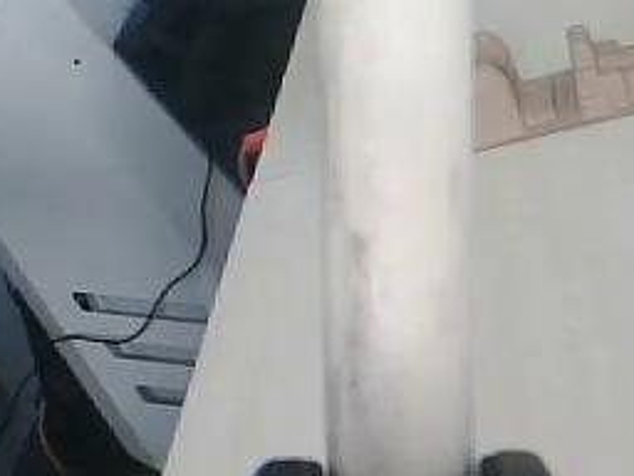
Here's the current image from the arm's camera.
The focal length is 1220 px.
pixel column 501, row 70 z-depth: 733 millimetres
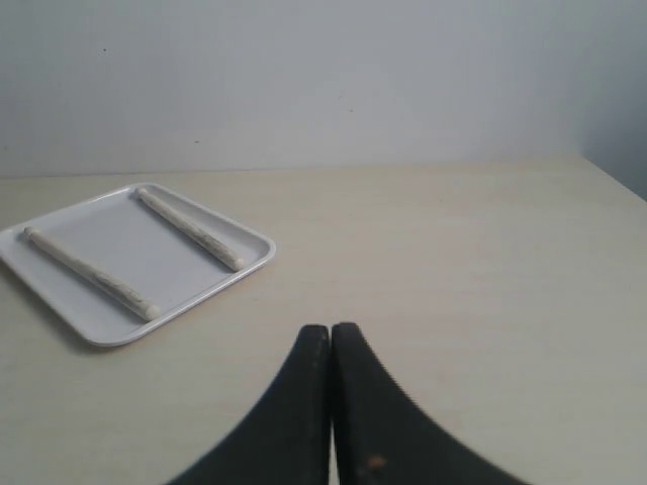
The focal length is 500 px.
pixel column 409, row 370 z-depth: 368 millimetres
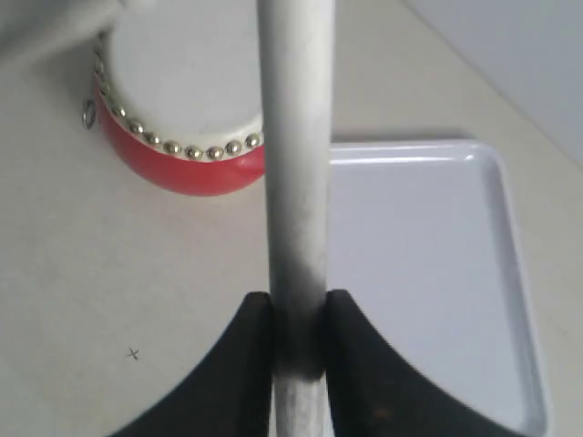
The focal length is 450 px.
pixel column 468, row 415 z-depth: 65 millimetres
